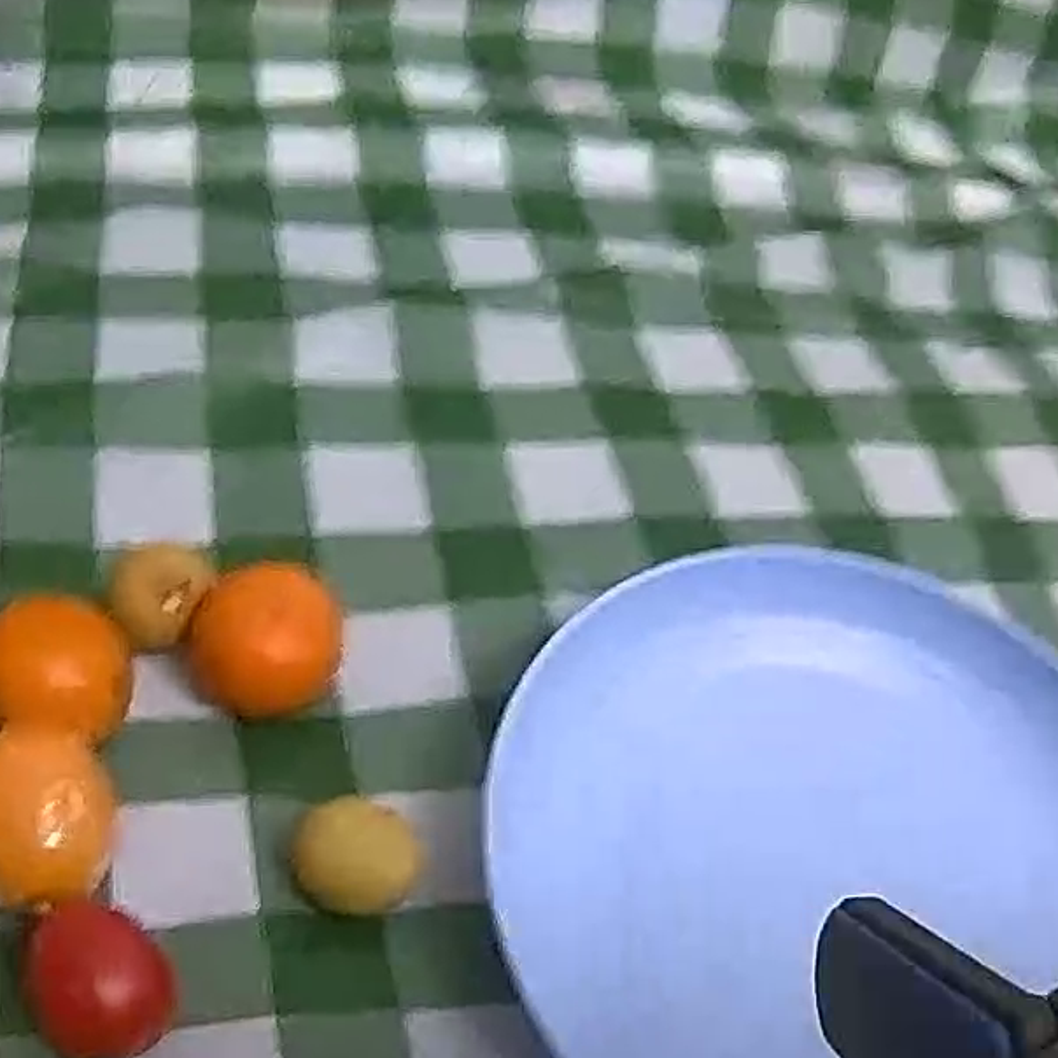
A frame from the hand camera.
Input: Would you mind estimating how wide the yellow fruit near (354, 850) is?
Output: ~28 mm.
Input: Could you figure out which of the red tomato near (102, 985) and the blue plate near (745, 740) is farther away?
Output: The blue plate.
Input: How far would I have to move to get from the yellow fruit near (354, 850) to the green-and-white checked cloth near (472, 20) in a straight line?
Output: ~404 mm.
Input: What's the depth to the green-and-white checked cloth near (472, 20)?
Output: ~535 mm.
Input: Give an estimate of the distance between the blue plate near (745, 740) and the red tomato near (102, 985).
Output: ~174 mm.
